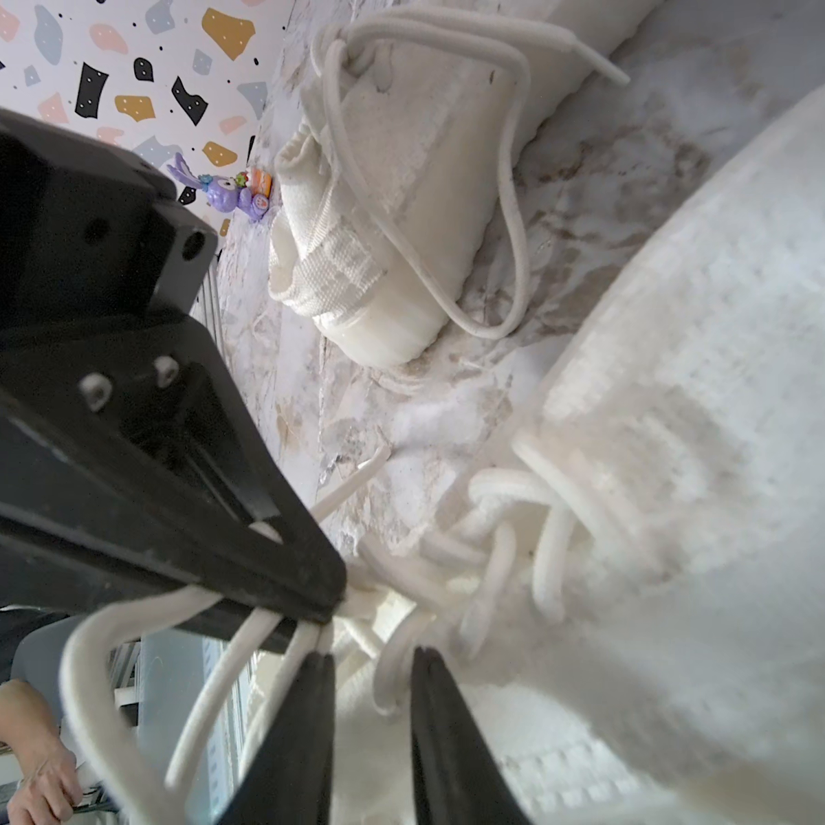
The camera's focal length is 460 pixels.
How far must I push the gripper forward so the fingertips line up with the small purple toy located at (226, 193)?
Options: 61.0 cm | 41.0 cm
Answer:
41.0 cm
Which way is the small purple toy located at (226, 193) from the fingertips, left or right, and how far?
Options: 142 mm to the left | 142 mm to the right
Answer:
142 mm to the left
